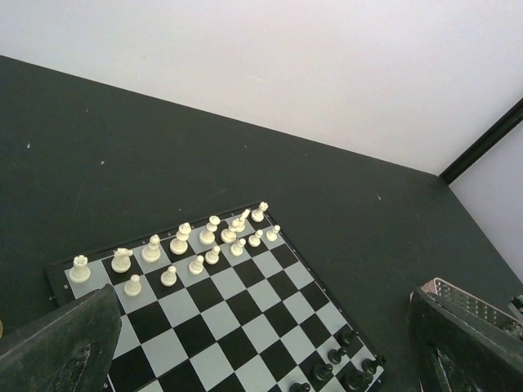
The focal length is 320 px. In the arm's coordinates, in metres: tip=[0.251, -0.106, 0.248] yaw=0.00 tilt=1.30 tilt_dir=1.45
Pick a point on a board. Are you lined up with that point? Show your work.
Board: pixel (249, 324)
Where the gripper would land, going straight down: below the image
Offset right in the image ≈ 0.082 m
Offset up in the image ≈ 0.110 m
Image right, in the arm's axes = (cos(yaw), sin(yaw)) = (cos(0.00), sin(0.00)) = (1.000, 0.000)
Image up, in the arm's axes = (-sin(yaw), cos(yaw)) = (0.000, 1.000)
Move = offset right · image right + offset up · image up = 0.082 · (1.000, 0.000) + 0.110 · (0.000, 1.000) = (0.082, 0.110) m
New position = tip + move = (0.251, -0.106) + (0.082, 0.110) = (0.333, 0.004) m
Length of the move = √(0.082² + 0.110²) = 0.137 m
Lined up (within 0.02 m)? 0.137 ≥ 0.02, so no
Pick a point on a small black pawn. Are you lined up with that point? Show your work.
Small black pawn: pixel (335, 355)
Where the gripper would land, going straight down: below the image
Offset right in the image ≈ 0.180 m
Offset up in the image ≈ 0.092 m
Image right, in the arm's axes = (cos(yaw), sin(yaw)) = (cos(0.00), sin(0.00)) = (1.000, 0.000)
Image up, in the arm's axes = (-sin(yaw), cos(yaw)) = (0.000, 1.000)
Move = offset right · image right + offset up · image up = 0.180 · (1.000, 0.000) + 0.092 · (0.000, 1.000) = (0.180, 0.092) m
New position = tip + move = (0.251, -0.106) + (0.180, 0.092) = (0.431, -0.014) m
Length of the move = √(0.180² + 0.092²) = 0.202 m
Lined up (within 0.02 m)? 0.202 ≥ 0.02, so no
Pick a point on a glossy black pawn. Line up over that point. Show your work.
Glossy black pawn: pixel (322, 371)
Where the gripper would land, going straight down: below the image
Offset right in the image ≈ 0.159 m
Offset up in the image ≈ 0.072 m
Image right, in the arm's axes = (cos(yaw), sin(yaw)) = (cos(0.00), sin(0.00)) = (1.000, 0.000)
Image up, in the arm's axes = (-sin(yaw), cos(yaw)) = (0.000, 1.000)
Move = offset right · image right + offset up · image up = 0.159 · (1.000, 0.000) + 0.072 · (0.000, 1.000) = (0.159, 0.072) m
New position = tip + move = (0.251, -0.106) + (0.159, 0.072) = (0.410, -0.034) m
Length of the move = √(0.159² + 0.072²) = 0.175 m
Lined up before moving (within 0.02 m)? 0.175 ≥ 0.02, so no
